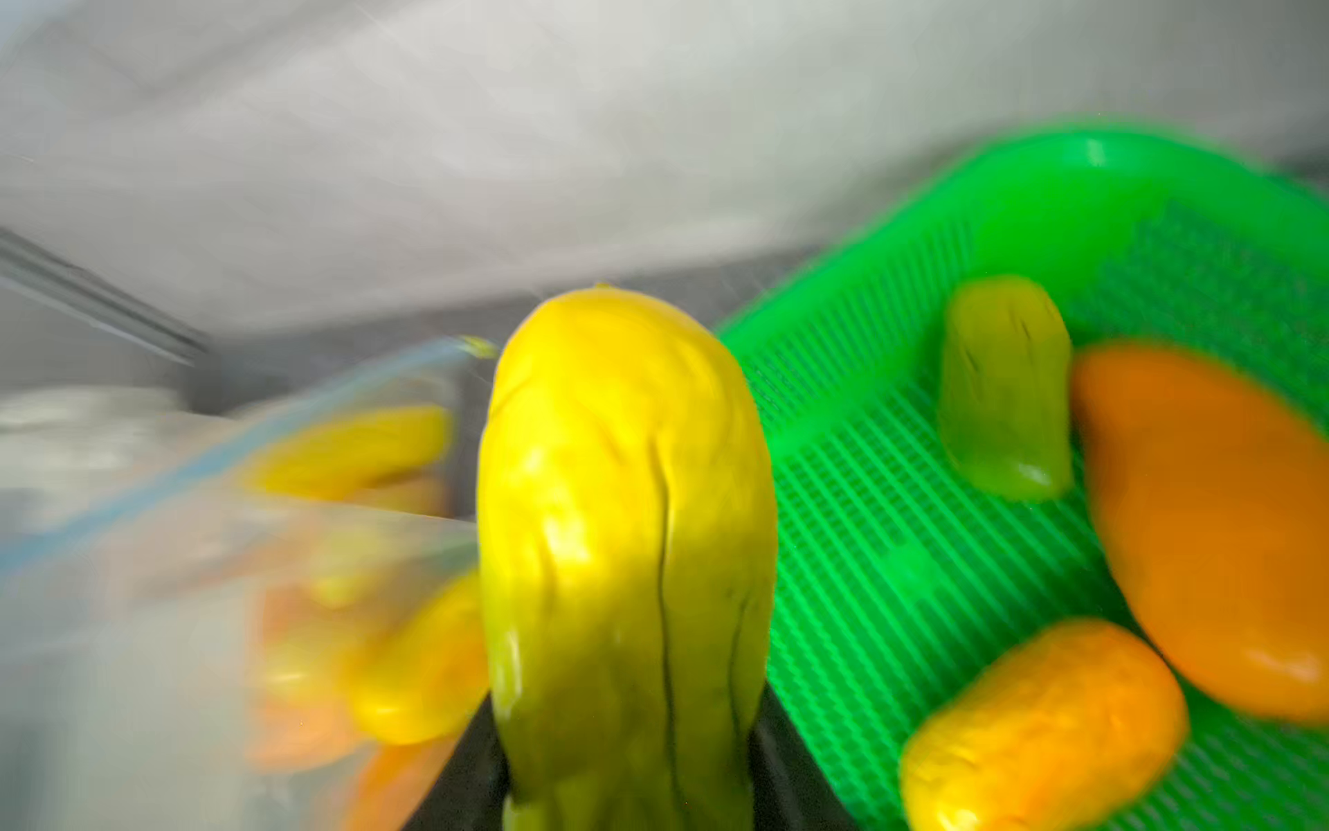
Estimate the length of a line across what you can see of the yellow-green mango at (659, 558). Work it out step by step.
True size ≈ 4.7 cm
Opposite edges: (480, 558), (776, 558)
Size in pixels = 776 - 480 = 296 px
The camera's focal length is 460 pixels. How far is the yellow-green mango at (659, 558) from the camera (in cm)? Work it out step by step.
Distance = focal length * true size / size in pixels = 460 * 4.7 / 296 = 7.3 cm
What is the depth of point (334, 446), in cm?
28.7
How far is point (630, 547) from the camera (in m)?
0.068
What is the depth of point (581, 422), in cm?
6.8
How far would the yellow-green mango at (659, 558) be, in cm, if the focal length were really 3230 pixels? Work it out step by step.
Distance = focal length * true size / size in pixels = 3230 * 4.7 / 296 = 51.3 cm
